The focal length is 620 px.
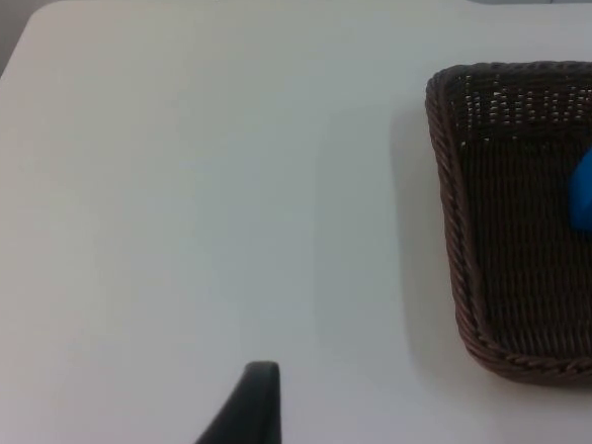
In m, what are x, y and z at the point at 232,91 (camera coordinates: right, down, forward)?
(-0.064, -0.131, 0.628)

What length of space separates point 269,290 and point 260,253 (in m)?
0.037

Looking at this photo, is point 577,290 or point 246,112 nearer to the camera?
point 577,290

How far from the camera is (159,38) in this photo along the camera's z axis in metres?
0.691

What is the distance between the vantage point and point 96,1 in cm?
74.6

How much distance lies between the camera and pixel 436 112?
0.499 m

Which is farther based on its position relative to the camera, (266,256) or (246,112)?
(246,112)

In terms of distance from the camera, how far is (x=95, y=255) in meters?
0.496

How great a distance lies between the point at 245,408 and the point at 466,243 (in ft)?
1.036

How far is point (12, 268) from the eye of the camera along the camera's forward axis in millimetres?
490

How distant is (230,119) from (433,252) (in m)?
0.238

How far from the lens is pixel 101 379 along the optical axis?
42.6cm

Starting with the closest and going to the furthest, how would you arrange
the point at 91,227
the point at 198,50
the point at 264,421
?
the point at 264,421 → the point at 91,227 → the point at 198,50

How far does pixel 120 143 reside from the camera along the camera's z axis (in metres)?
0.582

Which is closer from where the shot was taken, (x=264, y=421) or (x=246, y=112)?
(x=264, y=421)

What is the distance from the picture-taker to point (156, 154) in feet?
1.873

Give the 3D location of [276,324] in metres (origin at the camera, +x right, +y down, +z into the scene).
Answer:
(-0.014, 0.075, 0.452)

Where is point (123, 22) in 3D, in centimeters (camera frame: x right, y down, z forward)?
(-19.5, -22.6, 71.4)

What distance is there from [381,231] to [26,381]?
28.5cm

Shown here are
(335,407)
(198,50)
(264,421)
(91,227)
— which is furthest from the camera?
(198,50)

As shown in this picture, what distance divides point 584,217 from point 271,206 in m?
0.244

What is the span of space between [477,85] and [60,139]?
0.381 metres

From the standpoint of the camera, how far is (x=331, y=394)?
1.362ft
